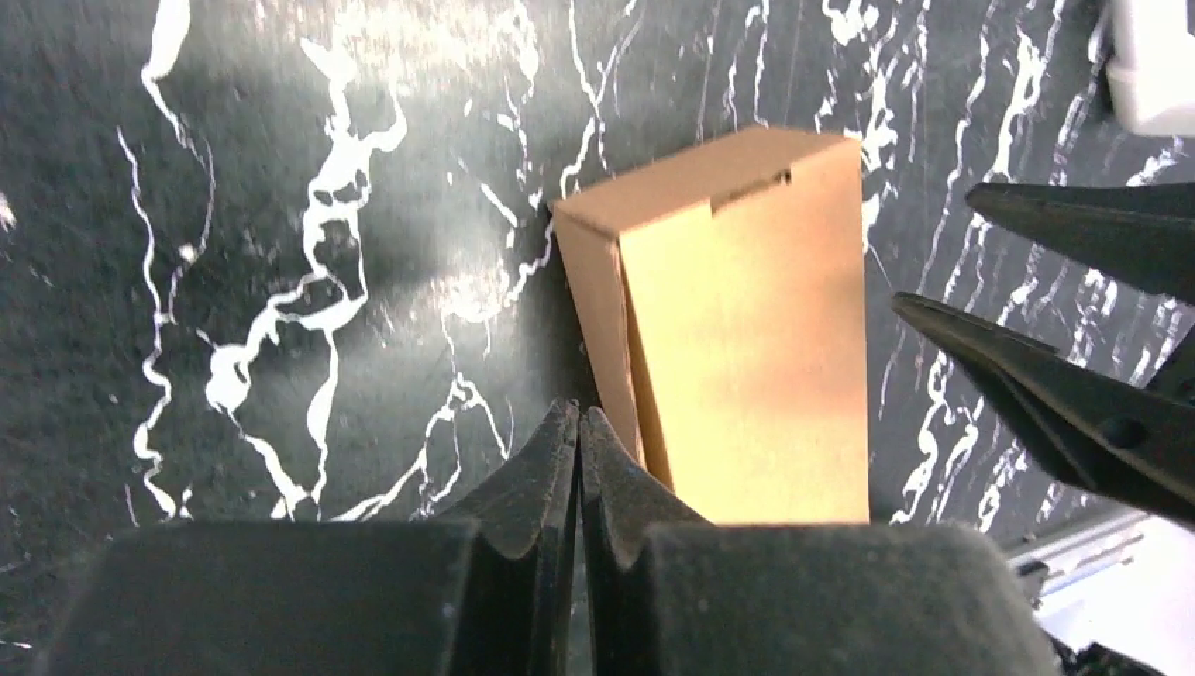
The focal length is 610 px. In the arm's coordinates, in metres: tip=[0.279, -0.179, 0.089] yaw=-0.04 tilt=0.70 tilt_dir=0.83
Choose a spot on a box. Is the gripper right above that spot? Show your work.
Box: at (748, 323)
Where the gripper would land: (478, 328)
Gap right in the image ~ 0.072 m
Gap up in the image ~ 0.007 m
Image right, in the arm's axes = (cos(yaw), sin(yaw)) = (cos(-0.04), sin(-0.04)) = (0.999, -0.040)
Image up, in the arm's axes = (-sin(yaw), cos(yaw)) = (0.040, 0.999)
Move = gap right * image right + gap up * image up = 0.072 * (0.999, -0.040) + 0.007 * (0.040, 0.999) = (0.072, 0.004) m
New position = tip + move = (0.279, -0.179) + (0.072, 0.004) = (0.351, -0.175) m
Distance to move = sqrt(0.072**2 + 0.004**2) = 0.072 m
Lined up (within 0.02 m)? 0.072 >= 0.02, so no
